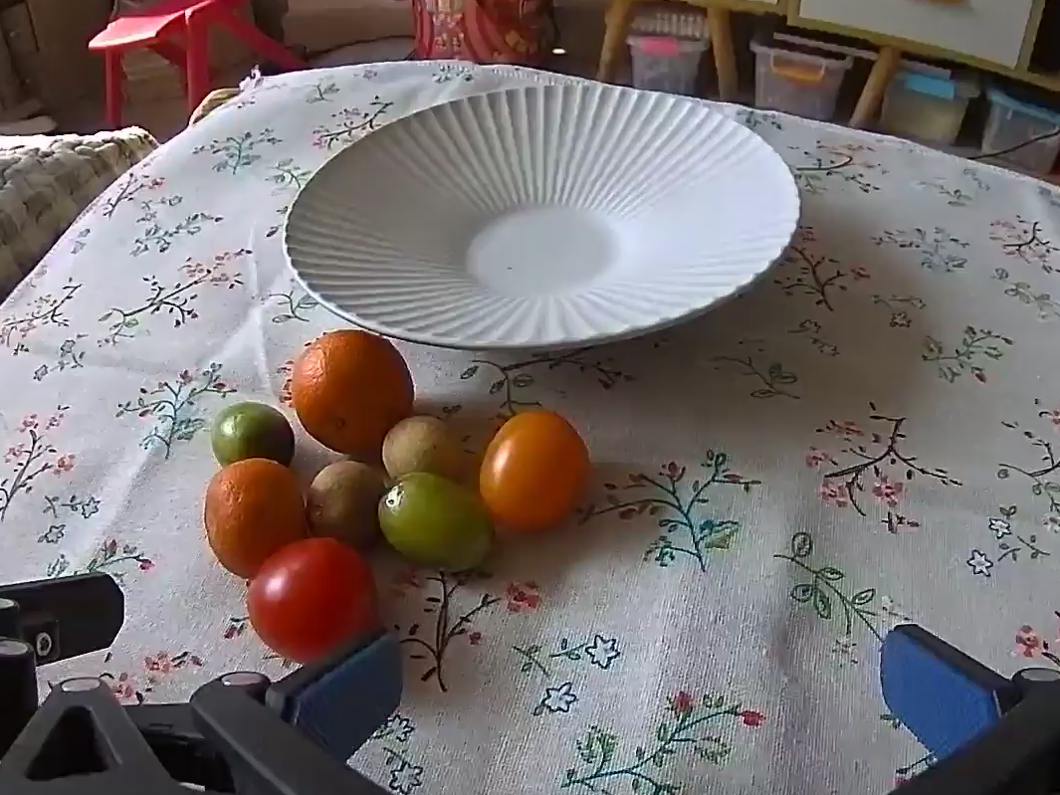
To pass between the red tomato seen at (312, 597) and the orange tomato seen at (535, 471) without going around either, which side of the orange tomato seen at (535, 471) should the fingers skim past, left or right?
left
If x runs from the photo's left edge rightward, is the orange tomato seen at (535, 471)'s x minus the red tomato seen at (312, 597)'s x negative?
no
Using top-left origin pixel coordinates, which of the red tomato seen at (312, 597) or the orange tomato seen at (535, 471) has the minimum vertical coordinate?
the orange tomato
